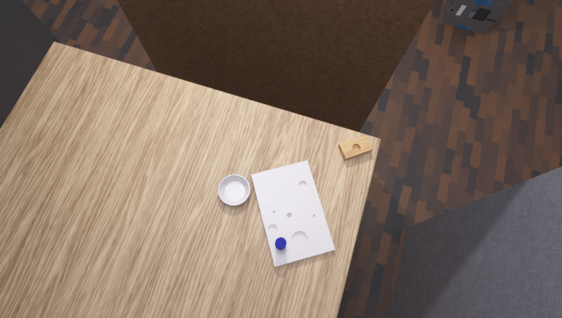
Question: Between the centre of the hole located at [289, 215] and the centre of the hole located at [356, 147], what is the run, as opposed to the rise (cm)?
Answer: 22.2 centimeters

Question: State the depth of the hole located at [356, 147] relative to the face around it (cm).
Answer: 0.8 centimeters

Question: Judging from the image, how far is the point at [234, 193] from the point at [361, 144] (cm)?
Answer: 31.6 centimeters

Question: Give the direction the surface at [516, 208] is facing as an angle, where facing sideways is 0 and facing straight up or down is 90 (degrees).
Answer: 0°

